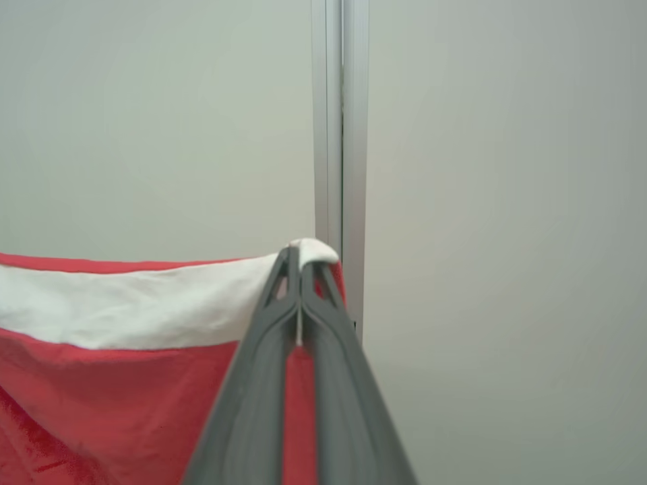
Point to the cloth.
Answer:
(110, 376)

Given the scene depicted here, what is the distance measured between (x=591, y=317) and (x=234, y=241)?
1.568ft

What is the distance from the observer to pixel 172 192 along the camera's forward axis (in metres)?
0.526

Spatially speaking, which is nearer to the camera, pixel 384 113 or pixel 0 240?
pixel 384 113

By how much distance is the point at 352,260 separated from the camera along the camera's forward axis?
18.45 inches

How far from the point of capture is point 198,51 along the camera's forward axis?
466mm

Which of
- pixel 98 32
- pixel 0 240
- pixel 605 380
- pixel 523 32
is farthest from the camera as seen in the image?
pixel 0 240

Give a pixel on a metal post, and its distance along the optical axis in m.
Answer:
(334, 135), 0.447 m

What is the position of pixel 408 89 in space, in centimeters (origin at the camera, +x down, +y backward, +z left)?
(-18.7, -40.6, -10.3)

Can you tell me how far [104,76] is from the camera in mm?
516

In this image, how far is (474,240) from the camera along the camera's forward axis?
42.1cm

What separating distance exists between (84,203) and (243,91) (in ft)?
1.238

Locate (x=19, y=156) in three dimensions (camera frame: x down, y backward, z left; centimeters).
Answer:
(-17.1, -60.4, 60.5)

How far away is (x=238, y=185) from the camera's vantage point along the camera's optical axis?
493 millimetres

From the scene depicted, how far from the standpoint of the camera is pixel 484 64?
0.379 m

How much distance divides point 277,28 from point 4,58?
56.7 cm

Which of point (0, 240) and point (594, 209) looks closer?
point (594, 209)

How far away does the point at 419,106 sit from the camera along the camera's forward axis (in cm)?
40.7

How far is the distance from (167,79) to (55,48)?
248mm
